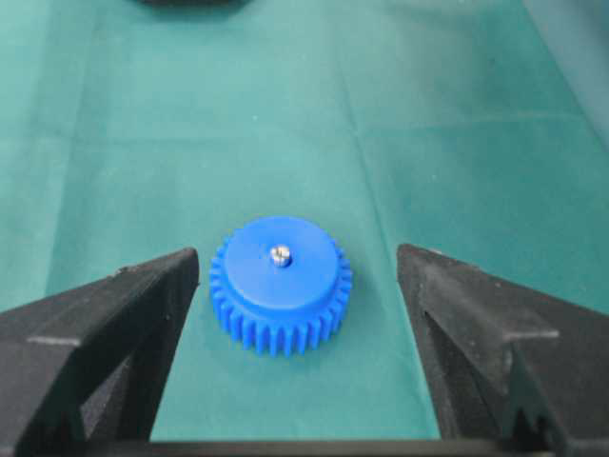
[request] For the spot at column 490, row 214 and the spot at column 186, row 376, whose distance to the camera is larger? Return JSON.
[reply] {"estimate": "spot at column 490, row 214"}
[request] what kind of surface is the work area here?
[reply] creased green cloth-like sheet
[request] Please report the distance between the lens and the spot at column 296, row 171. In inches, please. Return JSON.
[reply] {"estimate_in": 20.0}
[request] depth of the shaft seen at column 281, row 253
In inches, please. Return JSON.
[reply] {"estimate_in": 15.2}
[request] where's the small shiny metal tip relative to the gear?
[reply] in the gear's centre
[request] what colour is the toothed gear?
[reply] The gear is blue.
